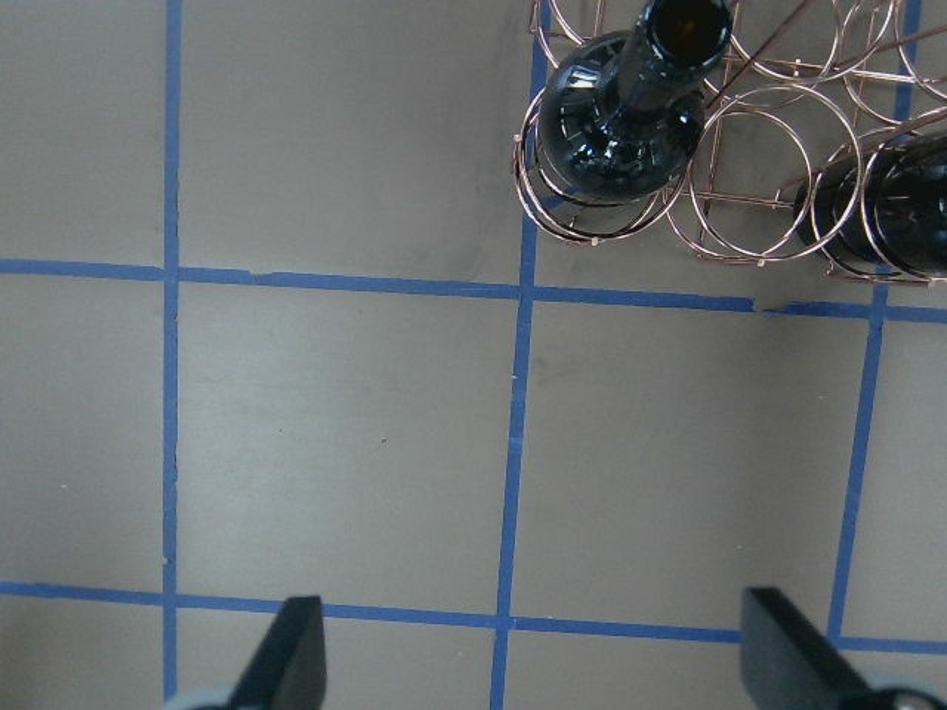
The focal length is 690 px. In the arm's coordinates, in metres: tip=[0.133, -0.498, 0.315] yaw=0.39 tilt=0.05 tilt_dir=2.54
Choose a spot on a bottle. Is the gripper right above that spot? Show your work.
Bottle: pixel (623, 102)
Where the gripper would land: (508, 406)
Offset right in the picture ≈ 0.043 m
Offset up in the picture ≈ 0.142 m
Picture right, in the arm's axes = (cos(yaw), sin(yaw)) = (cos(0.39), sin(0.39)) = (0.925, 0.380)
Picture up, in the arm's axes = (-sin(yaw), cos(yaw)) = (-0.380, 0.925)
Move = offset right × picture right + offset up × picture up = 0.043 × (0.925, 0.380) + 0.142 × (-0.380, 0.925) = (-0.014, 0.148) m
New position = tip + move = (0.133, -0.498) + (-0.014, 0.148) = (0.119, -0.350) m
Distance to move = √((-0.014)² + 0.148²) = 0.149 m
Lined up (within 0.02 m)? 0.149 ≥ 0.02, so no
